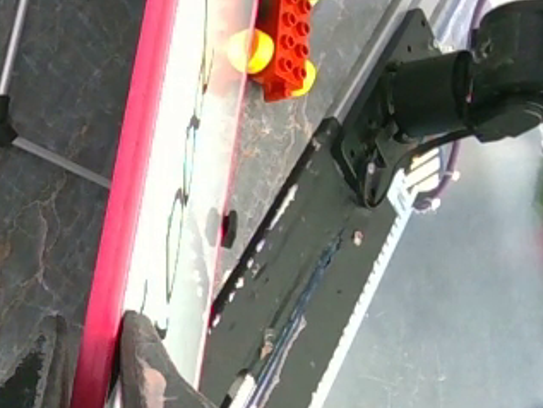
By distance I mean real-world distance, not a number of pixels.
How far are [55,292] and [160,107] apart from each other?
256 mm

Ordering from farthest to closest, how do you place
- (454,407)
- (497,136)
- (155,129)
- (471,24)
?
(471,24) → (454,407) → (497,136) → (155,129)

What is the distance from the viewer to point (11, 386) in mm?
99

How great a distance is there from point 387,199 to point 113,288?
0.534m

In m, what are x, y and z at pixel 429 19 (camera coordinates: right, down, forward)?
(0.138, -0.168, 0.738)

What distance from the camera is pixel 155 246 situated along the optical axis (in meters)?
0.153

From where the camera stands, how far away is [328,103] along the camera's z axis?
592 millimetres

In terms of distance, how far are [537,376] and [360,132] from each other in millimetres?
422

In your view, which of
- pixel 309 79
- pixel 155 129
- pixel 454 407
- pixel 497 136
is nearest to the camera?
pixel 155 129

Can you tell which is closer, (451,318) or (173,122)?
(173,122)

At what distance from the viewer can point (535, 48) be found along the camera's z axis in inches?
21.88

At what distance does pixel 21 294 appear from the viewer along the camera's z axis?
0.352 metres

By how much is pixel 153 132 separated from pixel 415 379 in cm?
56.9

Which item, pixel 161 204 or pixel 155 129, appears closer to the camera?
pixel 155 129

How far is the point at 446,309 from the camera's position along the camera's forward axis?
717mm

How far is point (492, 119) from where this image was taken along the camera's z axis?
0.576 meters

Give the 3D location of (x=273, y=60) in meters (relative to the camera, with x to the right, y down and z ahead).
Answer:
(-0.002, -0.092, 0.497)

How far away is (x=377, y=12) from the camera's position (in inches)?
26.19

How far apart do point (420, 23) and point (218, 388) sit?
1.311 ft

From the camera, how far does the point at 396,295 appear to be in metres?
0.647

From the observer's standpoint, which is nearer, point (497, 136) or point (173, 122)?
point (173, 122)

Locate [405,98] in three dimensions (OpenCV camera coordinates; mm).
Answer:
(100, -82, 628)

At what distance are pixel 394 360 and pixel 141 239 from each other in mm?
531
